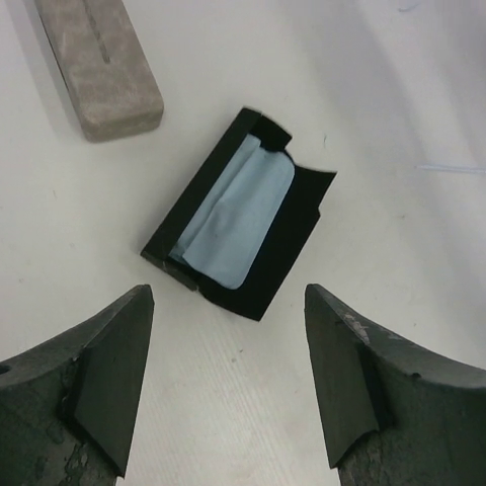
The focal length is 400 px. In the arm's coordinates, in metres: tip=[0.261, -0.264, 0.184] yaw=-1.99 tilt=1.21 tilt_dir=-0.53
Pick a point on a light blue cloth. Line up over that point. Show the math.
Light blue cloth: at (223, 237)
Where the gripper would land: (166, 332)
Error right in the picture ≈ 0.042 m
Error up in the picture ≈ 0.077 m
Picture right, in the arm's axes = (cos(yaw), sin(yaw)) = (cos(-1.99), sin(-1.99)) = (-0.407, -0.913)
Picture up, in the arm's axes = (-sin(yaw), cos(yaw)) = (0.913, -0.407)
Move = error right · picture right + error up · picture up = 0.042 · (-0.407, -0.913) + 0.077 · (0.913, -0.407) = (0.053, -0.070) m
New position = tip + move = (0.261, -0.264) + (0.053, -0.070) = (0.314, -0.334) m
Length of the move = √(0.053² + (-0.070)²) = 0.088 m
Lined up before the move (within 0.02 m)? 0.088 ≥ 0.02, so no
